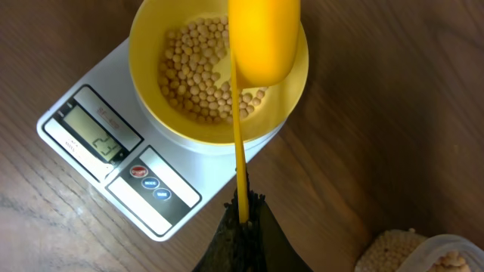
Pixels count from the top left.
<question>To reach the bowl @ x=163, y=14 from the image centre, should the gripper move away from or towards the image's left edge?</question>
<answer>Towards</answer>
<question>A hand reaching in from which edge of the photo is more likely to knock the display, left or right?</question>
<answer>Left</answer>
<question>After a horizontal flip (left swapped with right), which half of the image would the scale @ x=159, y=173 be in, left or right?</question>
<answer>Right</answer>
